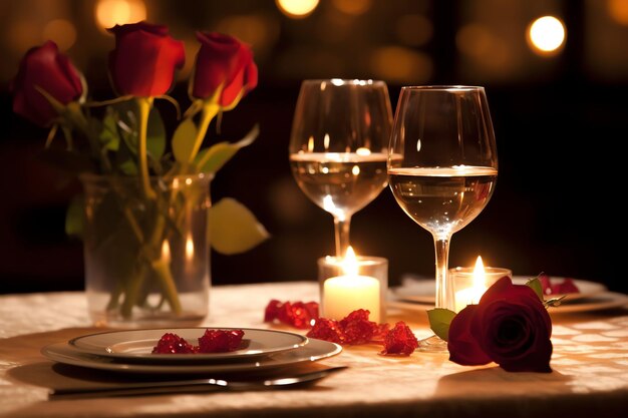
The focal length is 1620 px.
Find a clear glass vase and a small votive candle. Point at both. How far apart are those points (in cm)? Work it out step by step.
Clear glass vase: at (147, 251), depth ≈ 153.6 cm
Small votive candle: at (353, 286), depth ≈ 147.7 cm
Gap in the image plane ≈ 19.5 cm
Depth gap = 153.6 - 147.7 = 5.9 cm
Distance = √(gap in the image plane² + depth gap²) = √(19.5² + 5.9²) = 20.4 cm
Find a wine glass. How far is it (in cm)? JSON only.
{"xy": [442, 169], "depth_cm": 135.1}
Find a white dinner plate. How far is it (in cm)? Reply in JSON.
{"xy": [174, 369], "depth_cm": 118.8}
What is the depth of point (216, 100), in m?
1.55
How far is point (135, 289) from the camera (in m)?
1.53
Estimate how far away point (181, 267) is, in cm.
154.5
